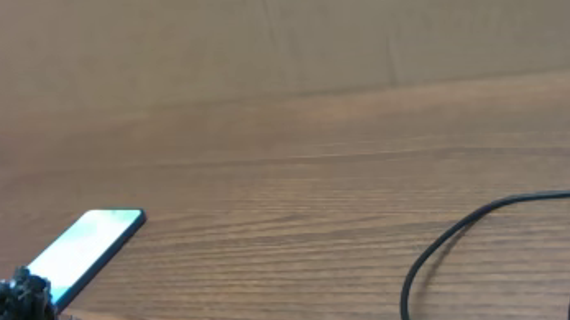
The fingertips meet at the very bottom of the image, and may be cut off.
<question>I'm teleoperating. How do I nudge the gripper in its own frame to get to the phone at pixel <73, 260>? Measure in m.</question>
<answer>0.225 m to the left, 0.241 m down, 0.293 m forward</answer>
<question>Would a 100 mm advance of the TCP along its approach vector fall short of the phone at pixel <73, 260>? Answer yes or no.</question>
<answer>yes</answer>
